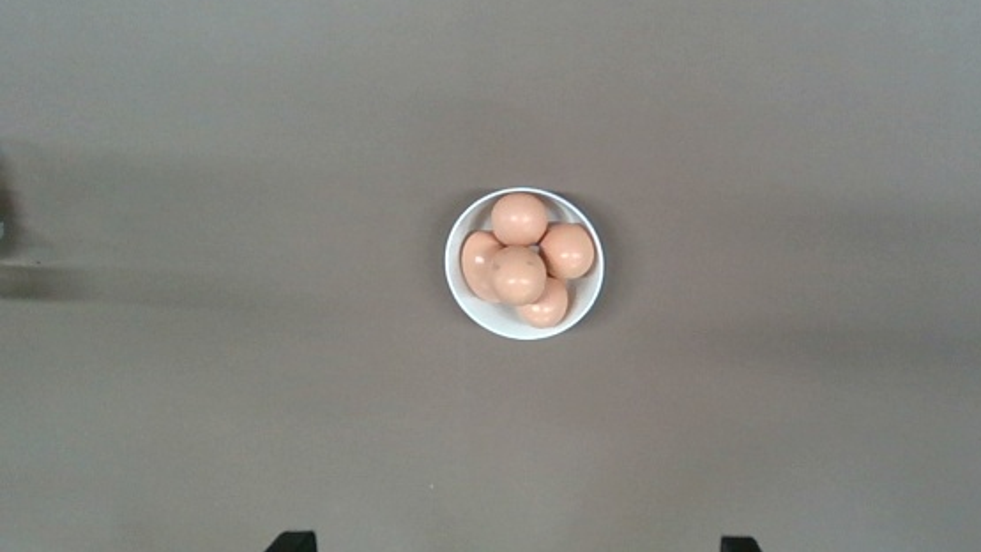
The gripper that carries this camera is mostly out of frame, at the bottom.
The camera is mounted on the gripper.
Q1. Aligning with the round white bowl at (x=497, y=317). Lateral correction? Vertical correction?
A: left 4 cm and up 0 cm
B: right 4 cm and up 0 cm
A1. A: left 4 cm and up 0 cm

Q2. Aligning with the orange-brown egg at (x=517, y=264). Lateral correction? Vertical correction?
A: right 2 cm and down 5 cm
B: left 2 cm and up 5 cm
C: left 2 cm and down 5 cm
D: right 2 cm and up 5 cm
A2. B: left 2 cm and up 5 cm

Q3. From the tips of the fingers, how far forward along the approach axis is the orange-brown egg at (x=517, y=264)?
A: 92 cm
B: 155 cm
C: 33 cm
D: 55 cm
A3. C: 33 cm

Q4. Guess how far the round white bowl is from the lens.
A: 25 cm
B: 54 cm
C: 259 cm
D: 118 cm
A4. B: 54 cm

